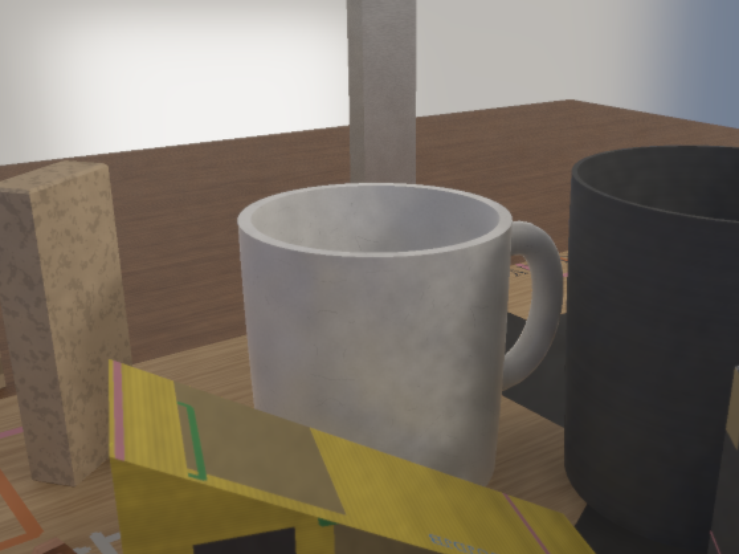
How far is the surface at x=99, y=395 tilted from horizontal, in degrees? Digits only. 90
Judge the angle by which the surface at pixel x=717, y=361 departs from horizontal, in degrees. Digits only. 88
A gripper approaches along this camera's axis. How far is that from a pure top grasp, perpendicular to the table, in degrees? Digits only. 71
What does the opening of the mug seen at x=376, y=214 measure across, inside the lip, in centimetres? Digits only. 7
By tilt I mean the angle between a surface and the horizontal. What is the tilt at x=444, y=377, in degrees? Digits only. 89
